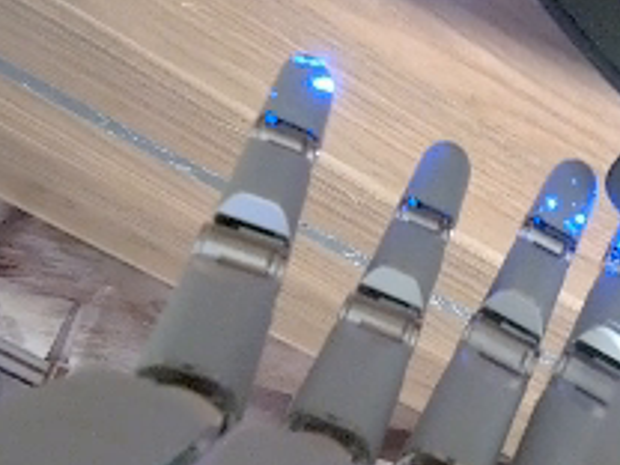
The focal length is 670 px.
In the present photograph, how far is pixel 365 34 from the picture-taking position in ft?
0.76

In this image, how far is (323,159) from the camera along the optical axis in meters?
0.31

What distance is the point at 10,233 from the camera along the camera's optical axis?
2.078 feet

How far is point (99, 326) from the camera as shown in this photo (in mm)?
587

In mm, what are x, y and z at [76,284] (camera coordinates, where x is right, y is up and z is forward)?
(-179, -43, 609)

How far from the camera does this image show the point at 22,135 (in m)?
0.48

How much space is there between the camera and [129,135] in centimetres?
39.8

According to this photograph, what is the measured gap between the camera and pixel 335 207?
1.130 ft

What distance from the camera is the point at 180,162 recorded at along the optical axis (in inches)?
15.55

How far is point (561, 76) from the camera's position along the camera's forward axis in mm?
197

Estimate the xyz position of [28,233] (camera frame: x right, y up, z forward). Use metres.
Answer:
(-0.219, -0.006, 0.632)

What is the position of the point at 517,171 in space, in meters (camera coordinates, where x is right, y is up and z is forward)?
(0.078, 0.022, 0.244)

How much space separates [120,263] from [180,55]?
0.34 meters
